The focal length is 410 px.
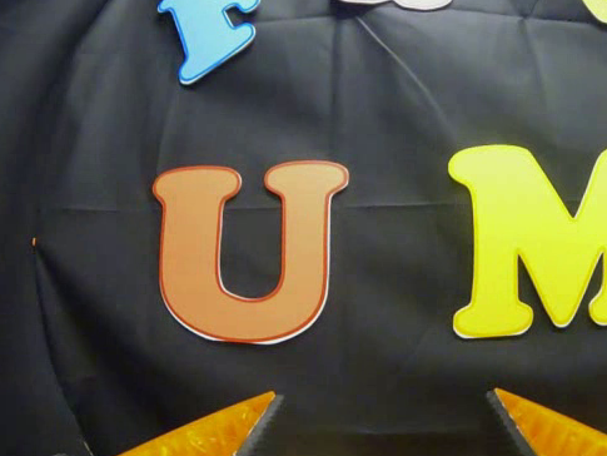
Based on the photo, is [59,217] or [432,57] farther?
[59,217]

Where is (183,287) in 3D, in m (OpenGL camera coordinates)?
(-0.196, -0.105, -0.617)

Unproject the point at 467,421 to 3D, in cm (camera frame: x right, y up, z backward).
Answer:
(22.1, -32.2, -48.1)

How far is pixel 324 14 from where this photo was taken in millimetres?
601

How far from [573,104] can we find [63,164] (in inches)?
37.00

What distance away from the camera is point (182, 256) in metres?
0.622

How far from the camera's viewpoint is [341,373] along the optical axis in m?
0.538

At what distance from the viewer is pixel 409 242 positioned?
529mm

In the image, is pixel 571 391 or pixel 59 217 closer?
pixel 571 391

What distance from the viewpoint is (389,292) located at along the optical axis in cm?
53.0

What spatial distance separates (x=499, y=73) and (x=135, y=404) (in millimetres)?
894

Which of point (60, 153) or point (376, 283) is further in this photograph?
point (60, 153)

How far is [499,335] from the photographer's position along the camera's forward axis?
47.7cm

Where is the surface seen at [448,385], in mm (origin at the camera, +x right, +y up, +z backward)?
(193, -252, -492)

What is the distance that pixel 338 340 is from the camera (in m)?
0.542

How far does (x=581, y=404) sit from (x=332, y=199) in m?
0.518

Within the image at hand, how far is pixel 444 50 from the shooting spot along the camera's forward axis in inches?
21.27

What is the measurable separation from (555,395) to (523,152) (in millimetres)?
411

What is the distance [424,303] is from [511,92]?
1.253ft

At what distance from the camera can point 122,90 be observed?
692mm

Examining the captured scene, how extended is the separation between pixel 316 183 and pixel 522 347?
0.396 m
